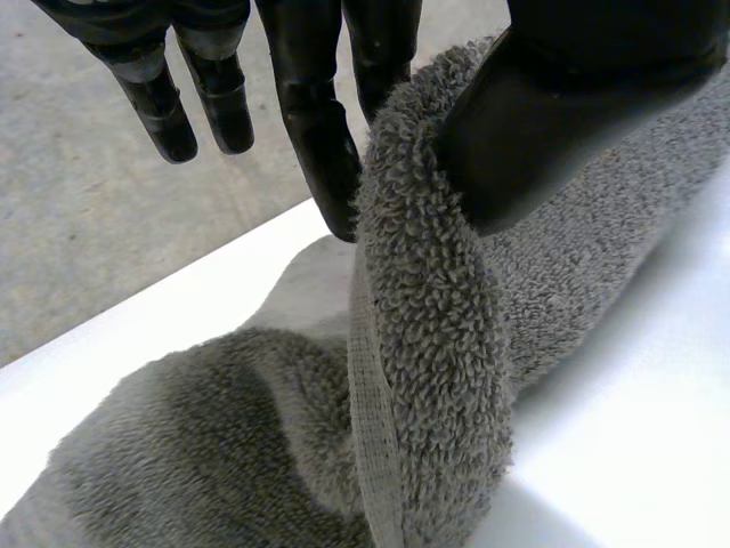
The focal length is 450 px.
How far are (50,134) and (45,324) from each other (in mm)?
233

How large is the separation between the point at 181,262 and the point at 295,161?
0.231m

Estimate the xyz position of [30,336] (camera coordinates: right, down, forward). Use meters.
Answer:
(-0.414, 0.072, 0.547)

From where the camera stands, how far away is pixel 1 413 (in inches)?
15.72

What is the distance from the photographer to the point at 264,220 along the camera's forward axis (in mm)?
689

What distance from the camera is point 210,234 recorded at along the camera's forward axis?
64.9 cm

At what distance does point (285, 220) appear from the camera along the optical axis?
65.4cm

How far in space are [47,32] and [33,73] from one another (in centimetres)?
5.0

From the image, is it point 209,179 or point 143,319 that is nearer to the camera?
point 143,319

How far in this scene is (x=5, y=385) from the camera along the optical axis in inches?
18.45

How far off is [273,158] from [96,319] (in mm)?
332

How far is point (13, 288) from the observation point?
0.531 meters

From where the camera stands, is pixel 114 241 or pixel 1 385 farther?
pixel 114 241

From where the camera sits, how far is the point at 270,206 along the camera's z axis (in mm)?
693

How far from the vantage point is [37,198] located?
530 millimetres

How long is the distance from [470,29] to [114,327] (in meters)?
0.808

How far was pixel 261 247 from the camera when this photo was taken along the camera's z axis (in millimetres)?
580

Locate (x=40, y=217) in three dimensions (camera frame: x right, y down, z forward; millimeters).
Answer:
(-393, -73, 535)

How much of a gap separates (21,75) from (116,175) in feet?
0.455

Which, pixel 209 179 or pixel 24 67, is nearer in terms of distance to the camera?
pixel 24 67

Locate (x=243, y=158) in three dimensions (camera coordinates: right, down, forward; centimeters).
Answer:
(-18.1, -17.6, 65.9)
